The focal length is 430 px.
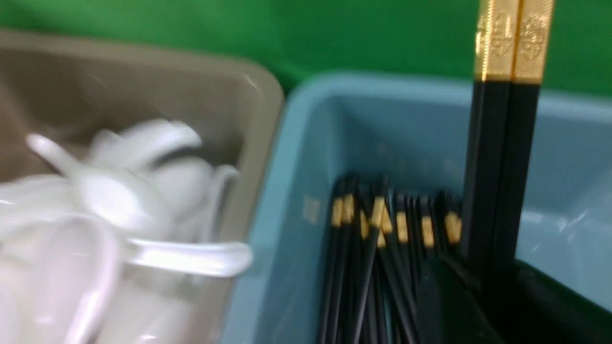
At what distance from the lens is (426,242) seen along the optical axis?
0.267 meters

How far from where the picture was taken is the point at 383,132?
0.267m

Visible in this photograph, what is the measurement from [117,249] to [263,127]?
0.091 m

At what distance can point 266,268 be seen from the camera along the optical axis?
0.618 ft

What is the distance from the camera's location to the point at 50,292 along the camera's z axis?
0.206 meters

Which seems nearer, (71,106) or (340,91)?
(340,91)

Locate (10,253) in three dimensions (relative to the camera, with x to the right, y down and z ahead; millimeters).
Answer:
(-155, 37, 221)

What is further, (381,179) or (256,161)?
(381,179)

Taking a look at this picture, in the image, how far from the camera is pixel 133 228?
0.729 ft

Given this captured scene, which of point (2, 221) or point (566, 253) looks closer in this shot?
point (2, 221)

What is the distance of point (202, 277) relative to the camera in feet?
0.607

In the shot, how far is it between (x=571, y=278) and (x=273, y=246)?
0.189 meters

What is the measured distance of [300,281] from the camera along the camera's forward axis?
237 millimetres

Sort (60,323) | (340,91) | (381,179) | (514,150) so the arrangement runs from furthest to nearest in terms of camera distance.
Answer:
(381,179), (340,91), (60,323), (514,150)

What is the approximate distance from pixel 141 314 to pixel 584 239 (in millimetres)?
264

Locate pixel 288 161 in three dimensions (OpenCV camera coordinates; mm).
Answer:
(-13, -9, 217)

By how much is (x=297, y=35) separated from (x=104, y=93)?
0.137m

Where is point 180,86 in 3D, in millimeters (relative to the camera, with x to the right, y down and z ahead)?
(-84, -58, 272)

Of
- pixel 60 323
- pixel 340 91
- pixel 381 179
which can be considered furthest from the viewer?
pixel 381 179

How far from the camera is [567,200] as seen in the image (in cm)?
28.3

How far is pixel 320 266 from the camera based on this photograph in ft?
0.868

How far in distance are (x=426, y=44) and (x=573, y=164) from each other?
0.372ft

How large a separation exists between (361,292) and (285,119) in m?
0.108
